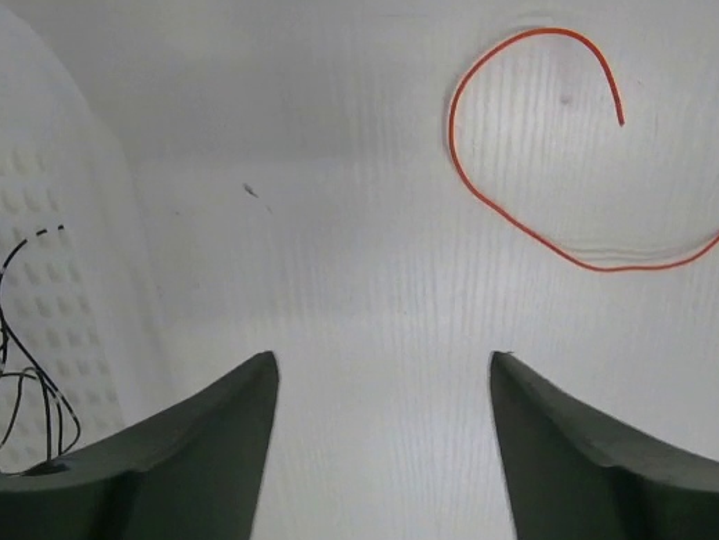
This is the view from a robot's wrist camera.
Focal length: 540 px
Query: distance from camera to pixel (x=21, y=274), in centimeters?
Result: Somewhere near 23.9 cm.
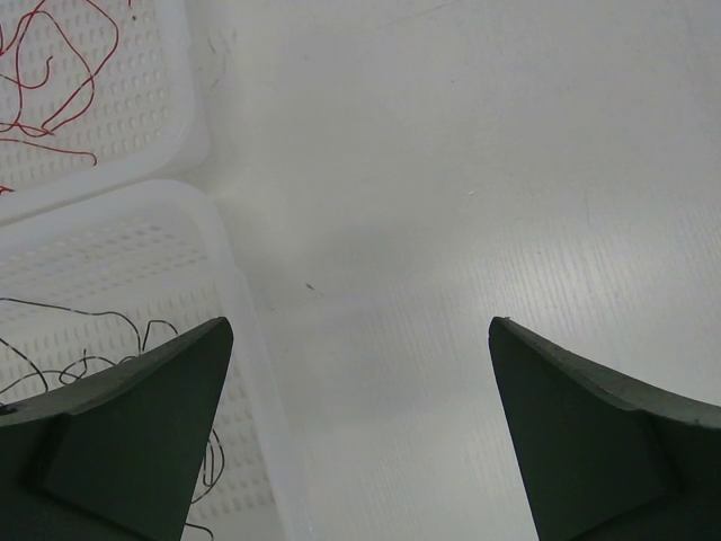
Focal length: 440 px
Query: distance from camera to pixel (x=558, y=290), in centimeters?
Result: Somewhere near 30.6 cm.
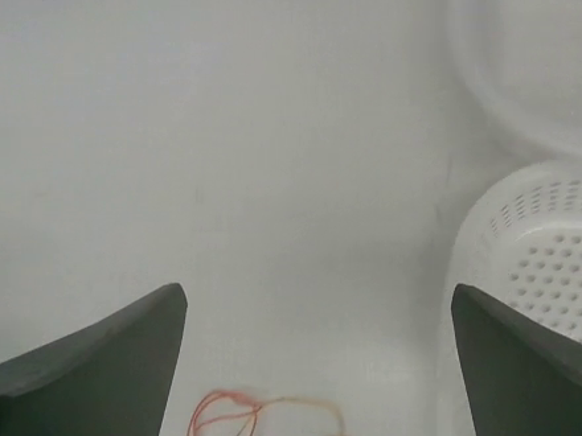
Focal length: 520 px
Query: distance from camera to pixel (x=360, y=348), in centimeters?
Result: Somewhere near 42.4 cm.
